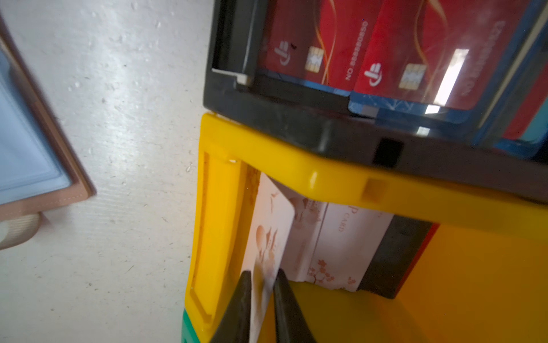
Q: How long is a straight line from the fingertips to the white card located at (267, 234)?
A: around 28 mm
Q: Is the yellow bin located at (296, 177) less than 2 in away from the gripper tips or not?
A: nope
